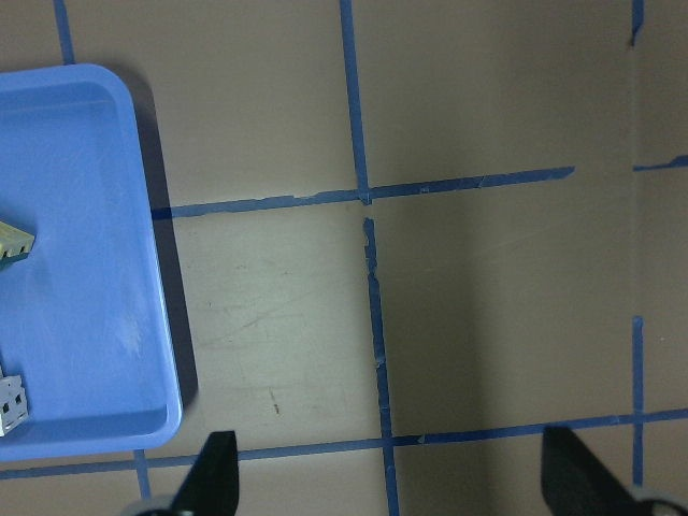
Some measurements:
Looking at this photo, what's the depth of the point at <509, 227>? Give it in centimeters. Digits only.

44.6

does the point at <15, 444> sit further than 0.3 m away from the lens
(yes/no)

Yes.

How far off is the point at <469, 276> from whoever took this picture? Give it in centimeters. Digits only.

45.3

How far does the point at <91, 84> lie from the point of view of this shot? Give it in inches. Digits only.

15.7

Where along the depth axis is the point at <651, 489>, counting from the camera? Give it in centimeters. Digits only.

48.7

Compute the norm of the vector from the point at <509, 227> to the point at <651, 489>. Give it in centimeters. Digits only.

30.1

